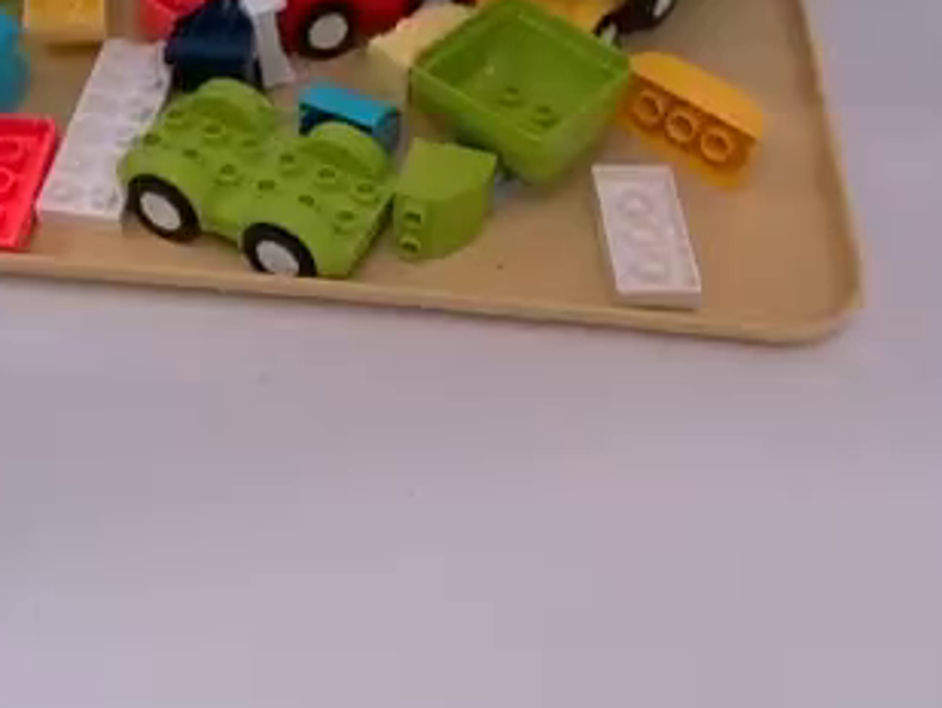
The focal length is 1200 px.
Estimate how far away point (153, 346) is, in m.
0.419
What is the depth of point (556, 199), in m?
0.473
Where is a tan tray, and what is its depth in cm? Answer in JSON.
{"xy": [772, 236], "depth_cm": 47.2}
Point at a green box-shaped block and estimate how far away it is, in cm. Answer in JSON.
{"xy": [522, 83], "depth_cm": 47.7}
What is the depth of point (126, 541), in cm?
37.5
